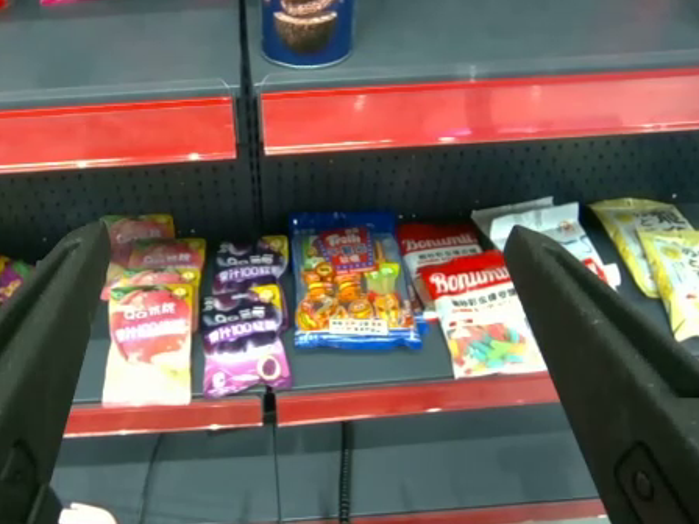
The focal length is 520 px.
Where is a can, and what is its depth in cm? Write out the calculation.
Location: (306, 0)
Endpoints: (262, 21), (353, 21)
Size in pixels = 353 - 262 = 91 px
Physical size: about 6.5 cm
Distance = focal length * physical size / size in pixels = 520 * 6.5 / 91 = 37.1 cm
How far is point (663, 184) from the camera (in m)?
0.86
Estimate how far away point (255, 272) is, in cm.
77.6
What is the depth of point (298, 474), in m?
1.01
